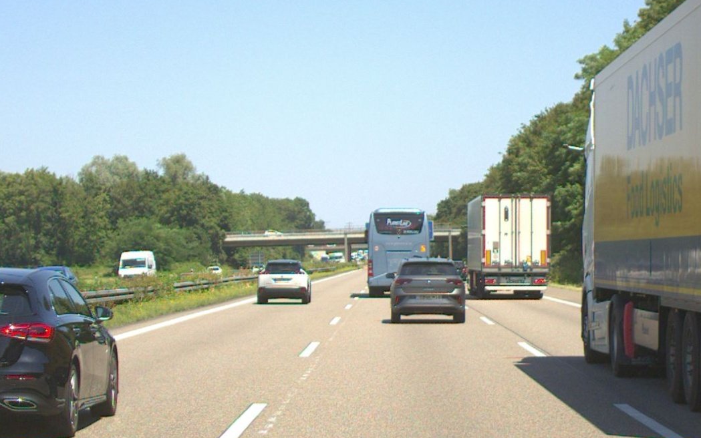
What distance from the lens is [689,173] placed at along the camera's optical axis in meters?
23.4

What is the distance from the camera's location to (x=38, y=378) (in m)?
17.0

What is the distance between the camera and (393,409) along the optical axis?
22.9m

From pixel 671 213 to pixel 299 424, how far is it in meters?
6.33

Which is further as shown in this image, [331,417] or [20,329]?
[331,417]

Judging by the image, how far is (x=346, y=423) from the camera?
20.7 m

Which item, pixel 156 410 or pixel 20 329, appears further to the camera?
pixel 156 410

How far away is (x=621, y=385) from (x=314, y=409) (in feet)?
17.6

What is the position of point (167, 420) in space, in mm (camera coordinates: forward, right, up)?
(21527, -1726, -1886)

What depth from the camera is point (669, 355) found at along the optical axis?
26.3 meters

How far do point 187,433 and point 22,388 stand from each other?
2825 mm

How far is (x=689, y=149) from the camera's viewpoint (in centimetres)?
2336

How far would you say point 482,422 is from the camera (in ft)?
69.0

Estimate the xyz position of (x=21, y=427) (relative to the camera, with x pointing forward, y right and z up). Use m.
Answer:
(17.22, -2.48, -1.56)

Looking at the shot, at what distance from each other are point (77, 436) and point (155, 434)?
0.68m

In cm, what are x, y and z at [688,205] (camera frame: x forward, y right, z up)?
(2344, 347, 14)

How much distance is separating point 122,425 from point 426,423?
274 centimetres

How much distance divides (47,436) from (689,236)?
843 centimetres

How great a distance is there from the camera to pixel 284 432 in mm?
19699

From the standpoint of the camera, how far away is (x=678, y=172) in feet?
78.7
